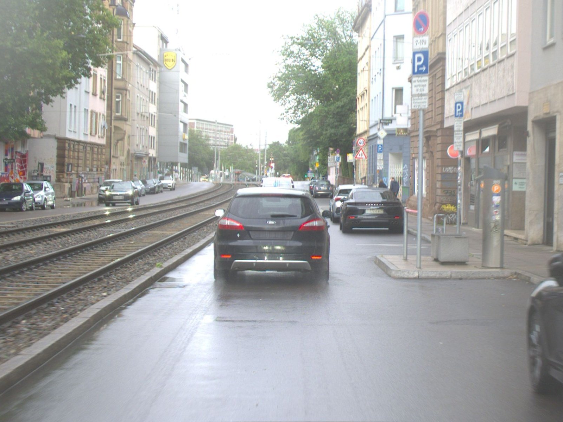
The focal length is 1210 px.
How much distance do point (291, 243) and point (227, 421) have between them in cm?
981

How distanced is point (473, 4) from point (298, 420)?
3361cm

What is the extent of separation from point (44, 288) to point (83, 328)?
6.59 metres

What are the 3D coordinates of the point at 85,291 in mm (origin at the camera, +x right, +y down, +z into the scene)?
(-2764, 1130, 17047)

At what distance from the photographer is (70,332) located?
11.8m

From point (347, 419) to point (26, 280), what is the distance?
1221 centimetres

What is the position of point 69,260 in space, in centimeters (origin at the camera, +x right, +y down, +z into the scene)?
(-409, 94, 2335)

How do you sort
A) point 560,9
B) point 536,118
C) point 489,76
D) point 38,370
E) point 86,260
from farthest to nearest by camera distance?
point 489,76 → point 536,118 → point 560,9 → point 86,260 → point 38,370

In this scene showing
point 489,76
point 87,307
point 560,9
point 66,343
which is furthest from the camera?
point 489,76

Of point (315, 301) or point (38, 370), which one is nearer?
point (38, 370)

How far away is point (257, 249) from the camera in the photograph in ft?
57.7

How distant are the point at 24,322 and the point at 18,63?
52.6 meters

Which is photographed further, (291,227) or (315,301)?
(291,227)

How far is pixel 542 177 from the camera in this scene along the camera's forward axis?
2948 cm

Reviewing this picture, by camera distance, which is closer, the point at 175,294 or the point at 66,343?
the point at 66,343

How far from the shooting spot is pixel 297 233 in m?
17.6

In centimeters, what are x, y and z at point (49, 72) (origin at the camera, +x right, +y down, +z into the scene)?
(-1225, -726, 6376)

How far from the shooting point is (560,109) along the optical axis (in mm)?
27601

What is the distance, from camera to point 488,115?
119ft

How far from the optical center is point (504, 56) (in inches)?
1348

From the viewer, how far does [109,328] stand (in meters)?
13.1

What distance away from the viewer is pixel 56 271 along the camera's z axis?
21.3 meters

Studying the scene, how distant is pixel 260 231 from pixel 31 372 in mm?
8571
